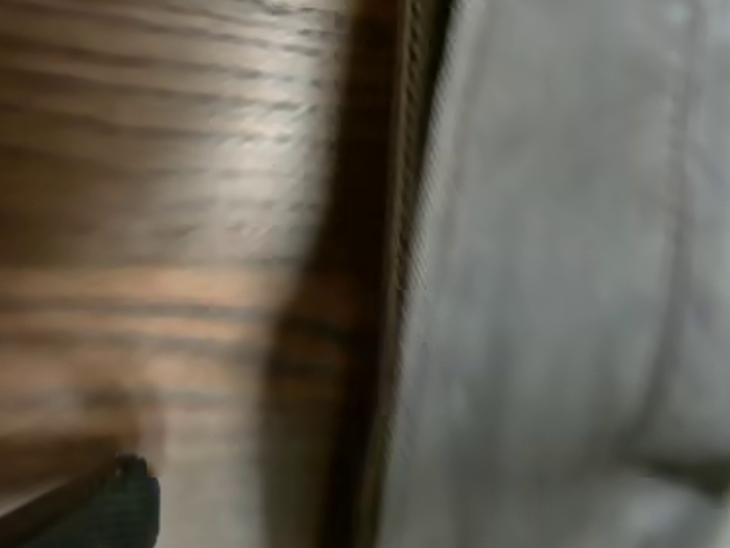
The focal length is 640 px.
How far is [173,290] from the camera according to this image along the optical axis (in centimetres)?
10.5

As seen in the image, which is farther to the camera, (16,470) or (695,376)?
(695,376)

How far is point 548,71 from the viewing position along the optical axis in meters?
0.110

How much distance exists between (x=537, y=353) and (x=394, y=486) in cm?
3.8

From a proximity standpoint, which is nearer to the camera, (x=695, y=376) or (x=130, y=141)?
(x=130, y=141)

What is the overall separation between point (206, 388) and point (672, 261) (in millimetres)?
95

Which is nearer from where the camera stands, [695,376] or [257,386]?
[257,386]

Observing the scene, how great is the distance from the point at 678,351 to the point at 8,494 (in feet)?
0.417

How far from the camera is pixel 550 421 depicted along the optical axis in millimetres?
130

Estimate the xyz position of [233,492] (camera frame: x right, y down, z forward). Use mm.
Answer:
(-23, 39, 118)

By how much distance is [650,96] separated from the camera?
0.116 metres

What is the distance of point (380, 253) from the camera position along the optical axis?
0.112m

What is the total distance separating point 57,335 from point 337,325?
4.2 centimetres

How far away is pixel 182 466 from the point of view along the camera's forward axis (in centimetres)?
11.4

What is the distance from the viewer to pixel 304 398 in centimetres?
11.6

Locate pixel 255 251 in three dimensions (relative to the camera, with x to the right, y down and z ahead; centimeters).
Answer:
(-1.7, -0.4, 10.6)

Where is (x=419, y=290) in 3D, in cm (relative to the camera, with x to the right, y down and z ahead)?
(1.0, 0.3, 11.4)

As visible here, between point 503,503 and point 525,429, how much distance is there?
0.057 ft

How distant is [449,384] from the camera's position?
122 millimetres

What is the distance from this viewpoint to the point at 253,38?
97mm

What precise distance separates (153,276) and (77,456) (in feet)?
0.104
